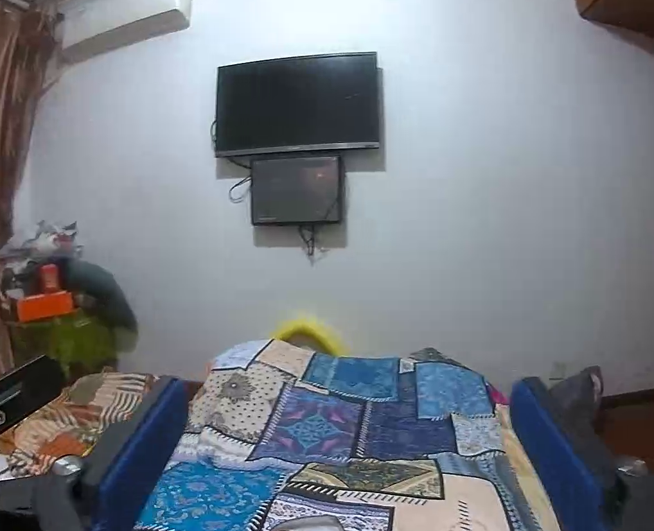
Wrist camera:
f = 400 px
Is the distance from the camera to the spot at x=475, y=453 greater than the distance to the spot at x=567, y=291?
No.
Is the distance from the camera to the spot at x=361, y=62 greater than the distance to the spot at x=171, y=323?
No.
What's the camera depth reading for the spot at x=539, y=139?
1.52 meters.
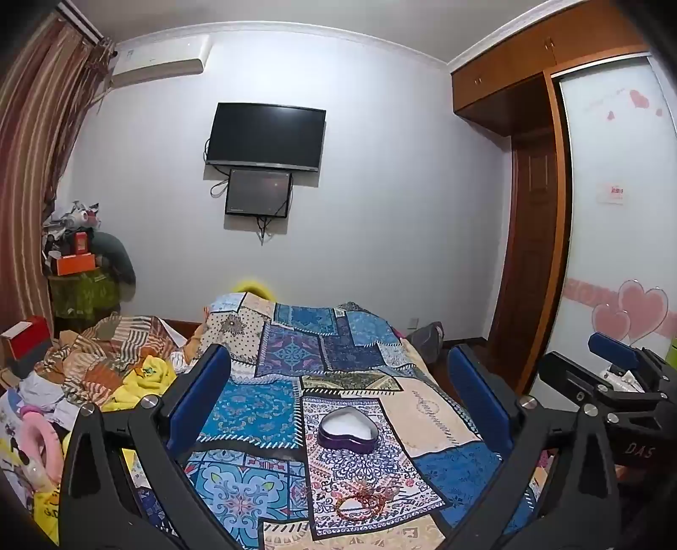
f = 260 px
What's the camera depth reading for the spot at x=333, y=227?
1.69 meters.
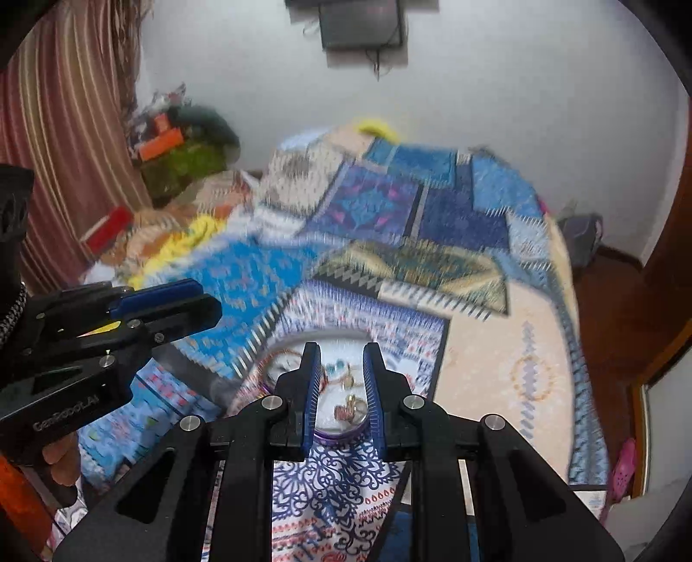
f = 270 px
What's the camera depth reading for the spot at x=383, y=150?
0.70 meters.
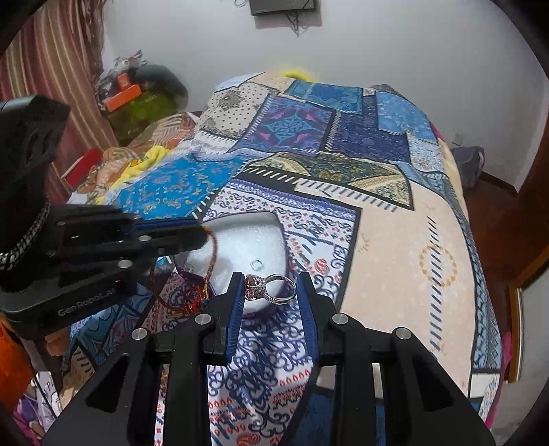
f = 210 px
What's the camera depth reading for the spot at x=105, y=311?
0.17 meters.
